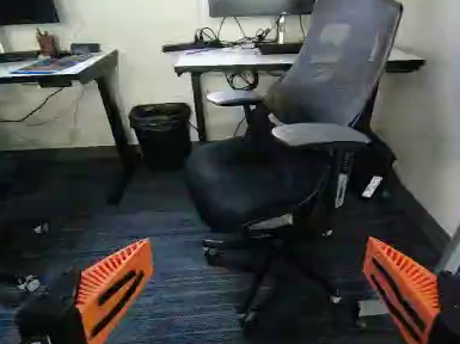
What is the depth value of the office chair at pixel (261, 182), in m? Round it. About 0.91 m from the camera.
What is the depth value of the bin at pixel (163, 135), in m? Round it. About 1.85 m from the camera.
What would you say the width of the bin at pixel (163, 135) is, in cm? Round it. roughly 33 cm
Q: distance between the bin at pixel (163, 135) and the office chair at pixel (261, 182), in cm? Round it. roughly 116 cm
